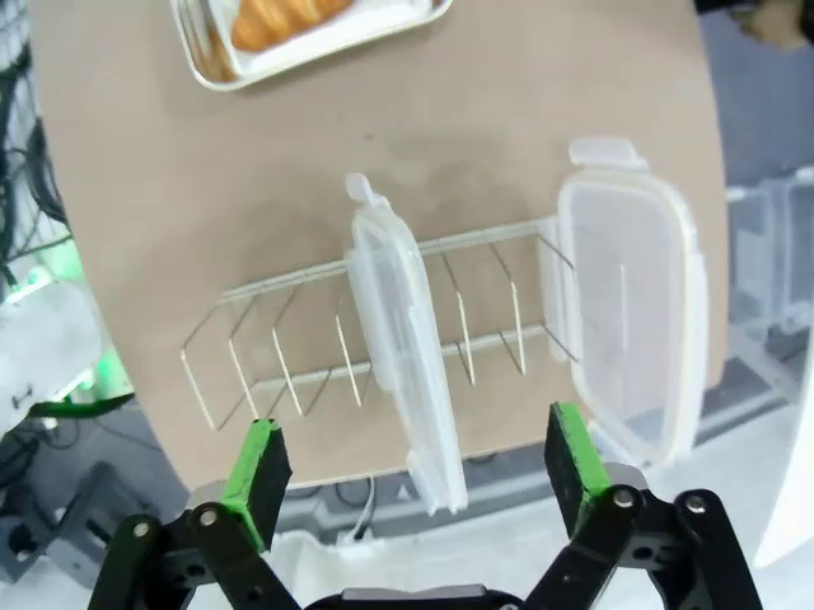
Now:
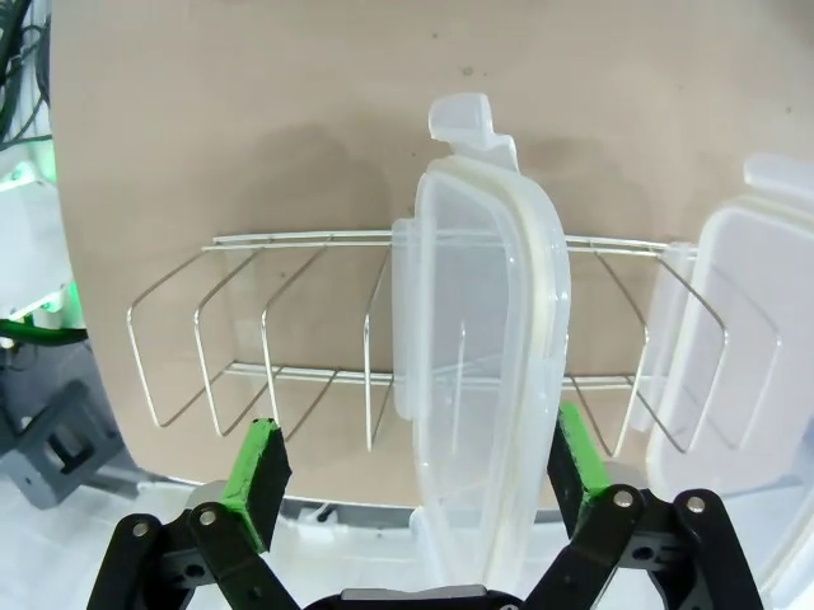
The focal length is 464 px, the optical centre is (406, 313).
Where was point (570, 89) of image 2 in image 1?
[443, 131]
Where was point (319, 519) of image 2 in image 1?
[356, 538]
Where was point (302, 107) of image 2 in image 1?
[264, 188]
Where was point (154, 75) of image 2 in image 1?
[150, 184]
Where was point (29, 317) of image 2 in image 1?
[68, 396]
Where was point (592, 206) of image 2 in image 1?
[479, 208]
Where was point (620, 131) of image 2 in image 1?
[486, 150]
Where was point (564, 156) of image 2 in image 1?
[450, 179]
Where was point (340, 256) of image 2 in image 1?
[313, 285]
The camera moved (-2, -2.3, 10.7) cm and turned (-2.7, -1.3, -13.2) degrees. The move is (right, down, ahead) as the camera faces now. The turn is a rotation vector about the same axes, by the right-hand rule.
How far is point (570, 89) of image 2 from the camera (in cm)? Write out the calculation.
In image 1: (443, 131)
Lens distortion: too large to triangulate
Estimated depth: about 21.6 cm
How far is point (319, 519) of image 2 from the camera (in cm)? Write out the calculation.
In image 1: (356, 538)
Lens distortion: too large to triangulate
Estimated depth: about 138.8 cm
